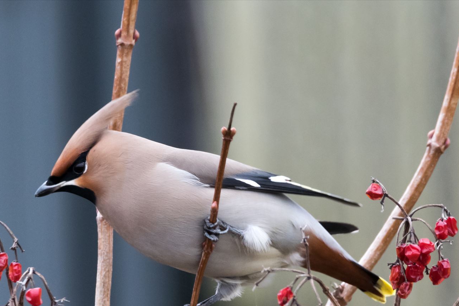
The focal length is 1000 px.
The image puts the waxwing at a depth of 21.9 in.
The Euclidean distance from the waxwing near x=184, y=201 to the vertical branch near x=197, y=282 measures 3.1 in.
The depth of the vertical branch near x=197, y=282 is 19.3 in.
